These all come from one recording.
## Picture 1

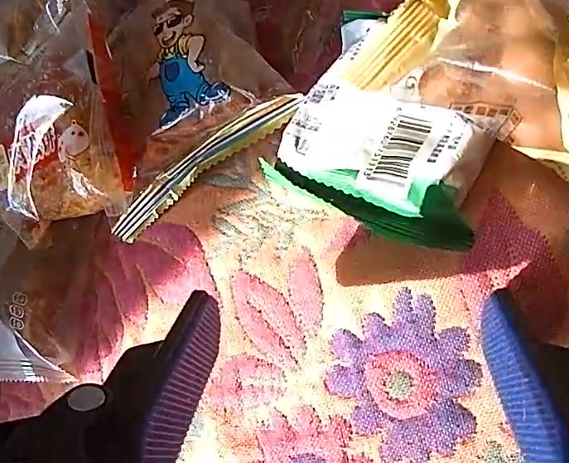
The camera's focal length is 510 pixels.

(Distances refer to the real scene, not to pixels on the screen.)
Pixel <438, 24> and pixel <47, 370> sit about nineteen centimetres from each other.
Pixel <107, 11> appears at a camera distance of nineteen centimetres.
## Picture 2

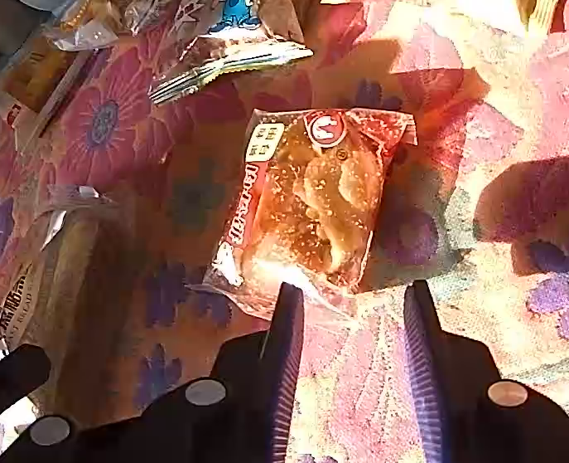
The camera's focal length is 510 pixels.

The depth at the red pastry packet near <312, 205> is sixteen centimetres.
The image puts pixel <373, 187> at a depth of sixteen centimetres.
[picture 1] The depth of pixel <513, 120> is eleven centimetres.
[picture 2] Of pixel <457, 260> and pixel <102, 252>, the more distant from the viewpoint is pixel <102, 252>.
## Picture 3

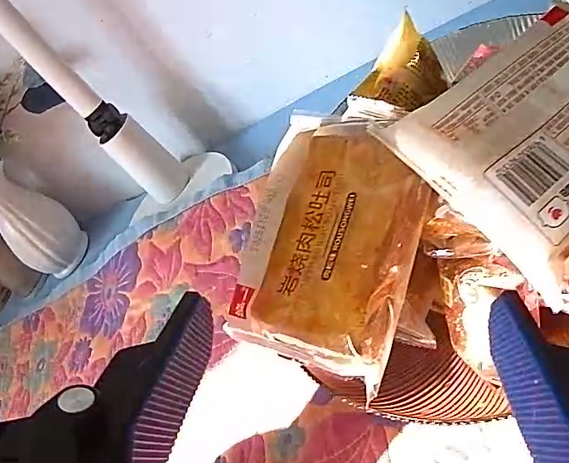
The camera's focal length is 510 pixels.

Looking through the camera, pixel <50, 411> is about eight centimetres away.
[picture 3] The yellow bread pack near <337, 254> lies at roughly twenty-three centimetres from the camera.
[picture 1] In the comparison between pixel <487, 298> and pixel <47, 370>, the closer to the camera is pixel <487, 298>.
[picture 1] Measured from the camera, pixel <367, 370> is thirteen centimetres away.
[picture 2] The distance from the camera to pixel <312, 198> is sixteen centimetres.
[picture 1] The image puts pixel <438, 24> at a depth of twelve centimetres.
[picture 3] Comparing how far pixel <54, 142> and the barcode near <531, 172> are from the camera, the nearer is the barcode near <531, 172>.
